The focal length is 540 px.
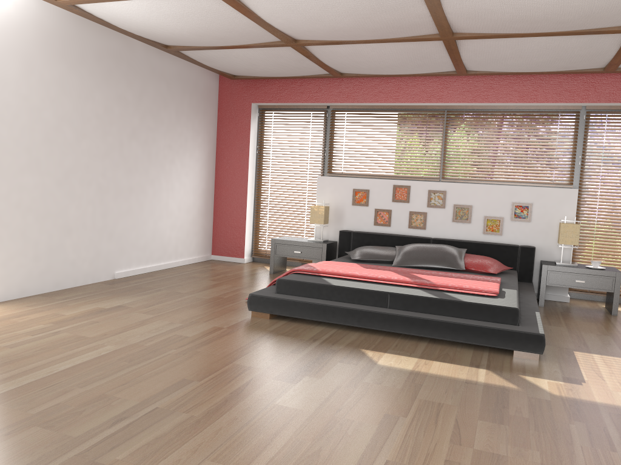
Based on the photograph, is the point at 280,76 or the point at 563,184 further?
the point at 280,76

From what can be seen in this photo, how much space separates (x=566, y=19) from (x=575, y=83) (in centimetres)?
214

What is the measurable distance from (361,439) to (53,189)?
12.1ft

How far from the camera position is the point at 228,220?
23.6 feet

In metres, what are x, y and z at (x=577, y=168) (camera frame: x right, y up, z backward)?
(2.92, 0.70, -5.87)

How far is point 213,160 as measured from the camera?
282 inches

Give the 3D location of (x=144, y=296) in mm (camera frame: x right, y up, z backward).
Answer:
(-1486, -573, -4818)

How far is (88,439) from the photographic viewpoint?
85.1 inches

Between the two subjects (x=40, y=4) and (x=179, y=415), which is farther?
(x=40, y=4)

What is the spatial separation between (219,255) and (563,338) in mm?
4469

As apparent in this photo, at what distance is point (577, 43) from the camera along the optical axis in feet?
14.4

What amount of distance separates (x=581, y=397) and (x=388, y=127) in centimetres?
430

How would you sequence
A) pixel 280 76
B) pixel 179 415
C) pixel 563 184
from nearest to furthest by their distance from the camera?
pixel 179 415
pixel 563 184
pixel 280 76

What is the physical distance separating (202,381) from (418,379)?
3.97 feet

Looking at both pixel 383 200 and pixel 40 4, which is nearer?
pixel 40 4

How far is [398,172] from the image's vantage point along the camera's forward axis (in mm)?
6545

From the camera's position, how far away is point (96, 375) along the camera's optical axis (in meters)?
2.86

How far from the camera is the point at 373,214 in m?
6.39

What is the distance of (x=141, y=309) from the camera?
4.35 metres

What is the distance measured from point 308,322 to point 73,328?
67.2 inches

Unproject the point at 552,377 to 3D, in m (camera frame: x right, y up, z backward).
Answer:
(1.46, -0.88, -3.25)

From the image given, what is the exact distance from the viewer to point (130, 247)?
5.74m

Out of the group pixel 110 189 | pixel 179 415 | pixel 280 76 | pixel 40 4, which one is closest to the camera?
pixel 179 415
